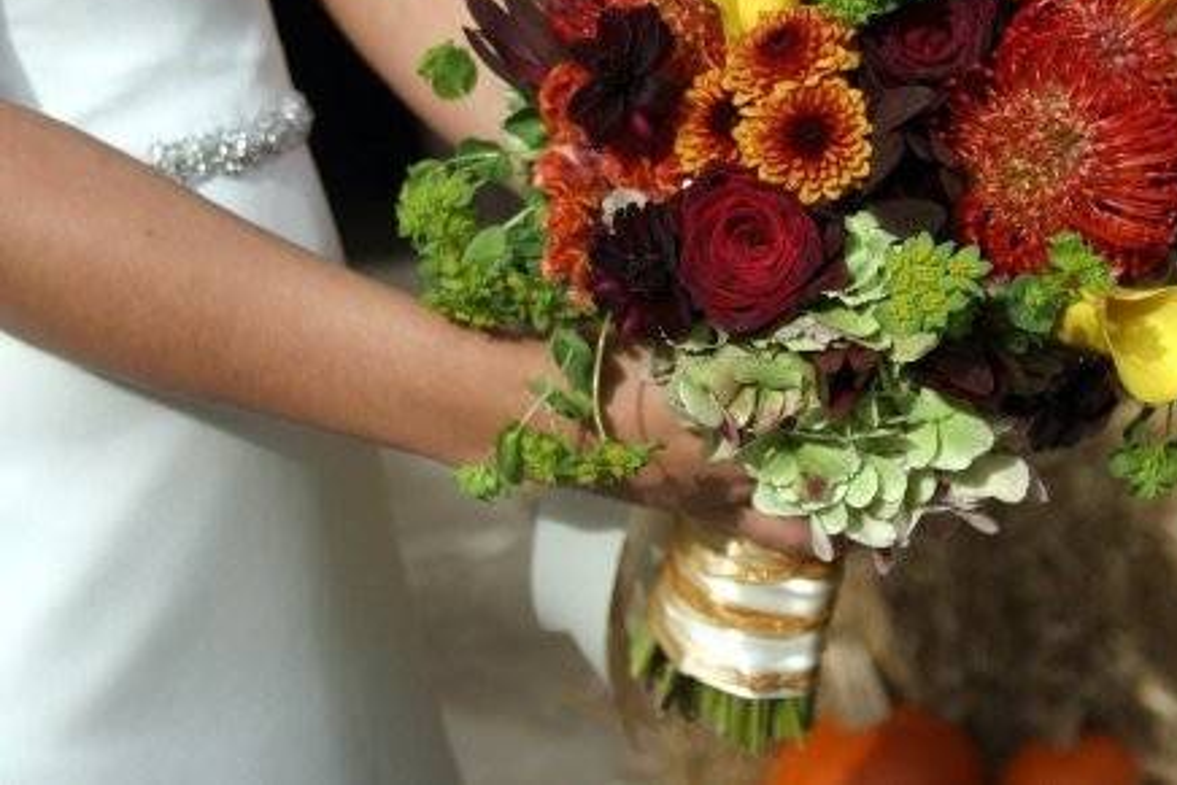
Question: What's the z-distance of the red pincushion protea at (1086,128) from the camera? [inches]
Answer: 41.3

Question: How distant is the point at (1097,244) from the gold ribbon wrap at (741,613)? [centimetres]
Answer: 20.5

